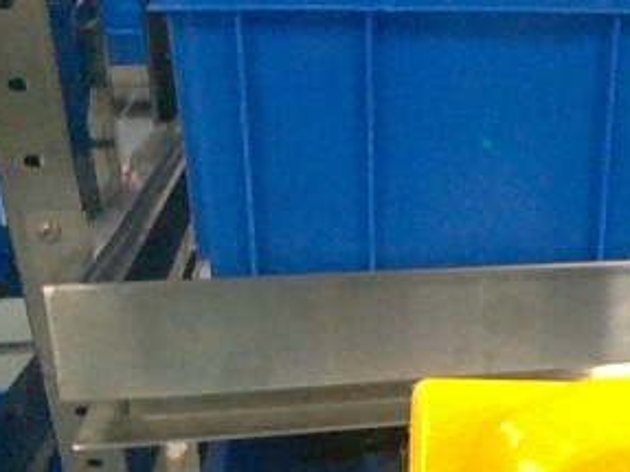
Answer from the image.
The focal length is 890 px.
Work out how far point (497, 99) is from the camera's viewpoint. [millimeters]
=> The depth is 473 mm.
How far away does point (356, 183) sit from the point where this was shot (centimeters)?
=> I'd estimate 48.4 cm.
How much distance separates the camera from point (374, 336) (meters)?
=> Point (374, 336) sits about 0.505 m away.
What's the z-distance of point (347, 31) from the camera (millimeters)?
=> It's 461 mm away.
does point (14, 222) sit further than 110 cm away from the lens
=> no
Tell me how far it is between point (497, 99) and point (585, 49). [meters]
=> roughly 0.054 m
